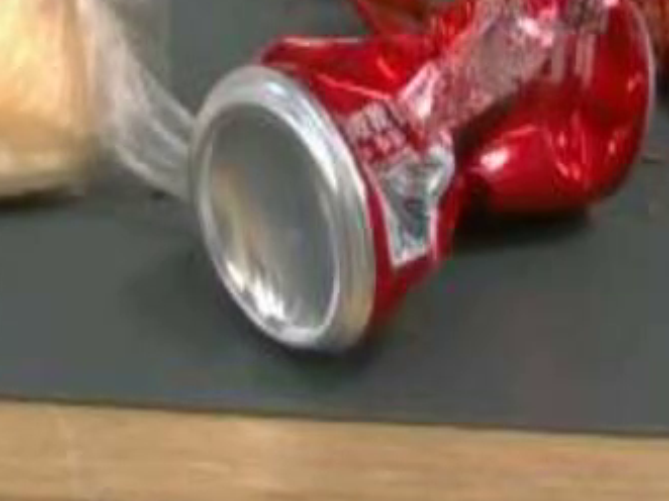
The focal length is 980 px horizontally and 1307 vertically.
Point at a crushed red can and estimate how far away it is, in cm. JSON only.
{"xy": [346, 152], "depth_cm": 21.5}
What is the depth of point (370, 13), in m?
0.381
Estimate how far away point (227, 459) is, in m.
0.216
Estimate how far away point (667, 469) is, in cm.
22.4
